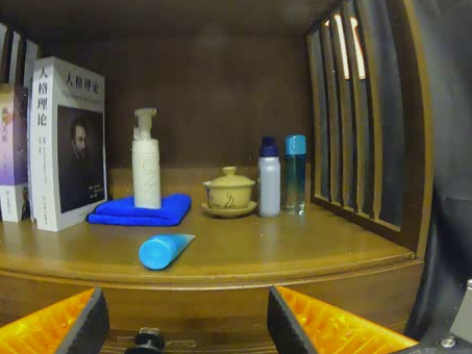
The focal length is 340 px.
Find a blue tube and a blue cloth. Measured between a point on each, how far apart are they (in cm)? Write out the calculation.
Blue tube: at (165, 245), depth ~ 29.8 cm
Blue cloth: at (115, 213), depth ~ 48.7 cm
Difference across the image ~ 8.7 cm
Depth difference = 48.7 - 29.8 = 18.9 cm
Distance = sqrt(difference across the image**2 + depth difference**2) = sqrt(8.7**2 + 18.9**2) = 20.8 cm
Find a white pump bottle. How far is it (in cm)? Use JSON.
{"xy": [142, 143], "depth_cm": 53.8}
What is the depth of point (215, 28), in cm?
59.8
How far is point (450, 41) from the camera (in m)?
0.931
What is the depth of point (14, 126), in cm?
47.2
